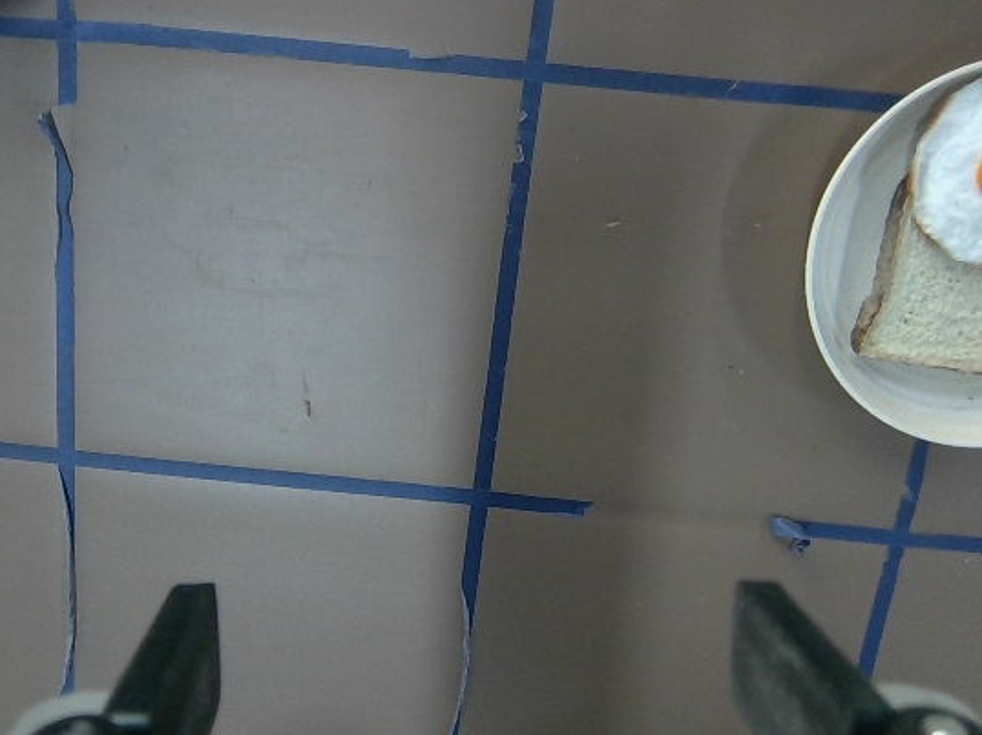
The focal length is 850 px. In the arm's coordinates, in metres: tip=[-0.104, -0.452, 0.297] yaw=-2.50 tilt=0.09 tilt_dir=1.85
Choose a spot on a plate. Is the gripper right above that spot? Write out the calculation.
Plate: pixel (931, 405)
Going straight down, the gripper lands at: (446, 299)
Offset right in the image ≈ 0.257 m
Offset up in the image ≈ -0.060 m
Image right, in the arm's axes = (cos(yaw), sin(yaw)) = (cos(-2.50), sin(-2.50)) = (-0.801, -0.598)
Image up, in the arm's axes = (-sin(yaw), cos(yaw)) = (0.598, -0.801)
Move = offset right × image right + offset up × image up = 0.257 × (-0.801, -0.598) + (-0.060) × (0.598, -0.801) = (-0.242, -0.106) m
New position = tip + move = (-0.104, -0.452) + (-0.242, -0.106) = (-0.346, -0.558) m
Distance to move = √((-0.242)² + (-0.106)²) = 0.264 m
Lined up (within 0.02 m)? 0.264 ≥ 0.02, so no
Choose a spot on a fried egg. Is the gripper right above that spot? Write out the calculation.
Fried egg: pixel (948, 161)
Going straight down, the gripper lands at: (446, 299)
Offset right in the image ≈ 0.241 m
Offset up in the image ≈ 0.069 m
Image right, in the arm's axes = (cos(yaw), sin(yaw)) = (cos(-2.50), sin(-2.50)) = (-0.801, -0.598)
Image up, in the arm's axes = (-sin(yaw), cos(yaw)) = (0.598, -0.801)
Move = offset right × image right + offset up × image up = 0.241 × (-0.801, -0.598) + 0.069 × (0.598, -0.801) = (-0.152, -0.199) m
New position = tip + move = (-0.104, -0.452) + (-0.152, -0.199) = (-0.256, -0.651) m
Distance to move = √((-0.152)² + (-0.199)²) = 0.250 m
Lined up (within 0.02 m)? 0.250 ≥ 0.02, so no
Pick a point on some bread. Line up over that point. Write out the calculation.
Bread: pixel (919, 316)
Going straight down, the gripper lands at: (446, 299)
Offset right in the image ≈ 0.241 m
Offset up in the image ≈ -0.009 m
Image right, in the arm's axes = (cos(yaw), sin(yaw)) = (cos(-2.50), sin(-2.50)) = (-0.801, -0.598)
Image up, in the arm's axes = (-sin(yaw), cos(yaw)) = (0.598, -0.801)
Move = offset right × image right + offset up × image up = 0.241 × (-0.801, -0.598) + (-0.009) × (0.598, -0.801) = (-0.198, -0.137) m
New position = tip + move = (-0.104, -0.452) + (-0.198, -0.137) = (-0.302, -0.589) m
Distance to move = √((-0.198)² + (-0.137)²) = 0.241 m
Lined up before moving (within 0.02 m)? 0.241 ≥ 0.02, so no
